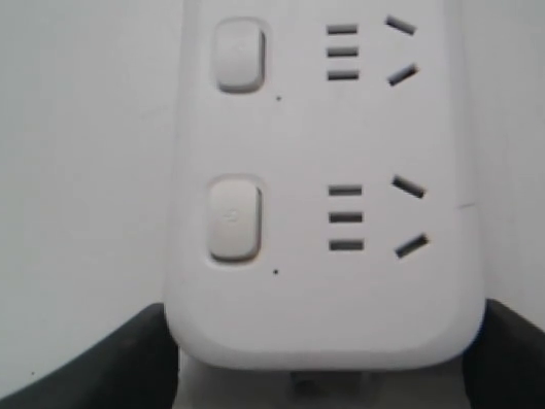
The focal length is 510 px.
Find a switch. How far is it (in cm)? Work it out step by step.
Pixel: (239, 38)
Endpoints: (214, 56), (264, 56)
Apparent size = 264 - 214 = 50 px
Actual size ≈ 1.1 cm
Depth = focal length × actual size / apparent size = 510 × 1.1 / 50 = 11.2 cm
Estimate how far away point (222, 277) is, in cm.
9.9
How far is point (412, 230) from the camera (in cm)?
10.0
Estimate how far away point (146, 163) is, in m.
0.147
